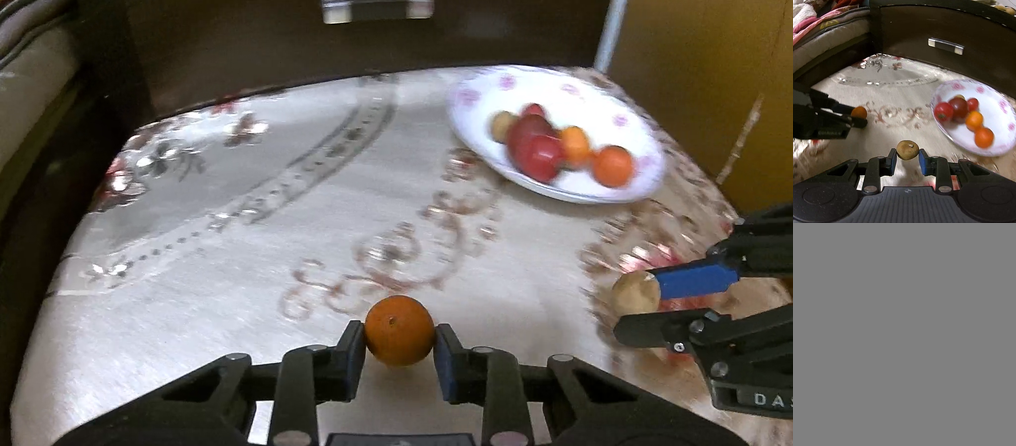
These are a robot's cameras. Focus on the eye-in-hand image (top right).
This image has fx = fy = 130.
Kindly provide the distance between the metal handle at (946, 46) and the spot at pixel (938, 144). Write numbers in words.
two hundred thirty millimetres
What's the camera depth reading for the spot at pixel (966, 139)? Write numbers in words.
one hundred eighty-eight millimetres
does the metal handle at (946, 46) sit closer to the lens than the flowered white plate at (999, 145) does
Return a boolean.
false
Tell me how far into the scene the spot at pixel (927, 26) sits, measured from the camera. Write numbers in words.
two hundred seventy-two millimetres
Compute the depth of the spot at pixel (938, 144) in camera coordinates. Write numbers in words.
one hundred ninety-five millimetres
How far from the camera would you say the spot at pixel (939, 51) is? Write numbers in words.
three hundred three millimetres
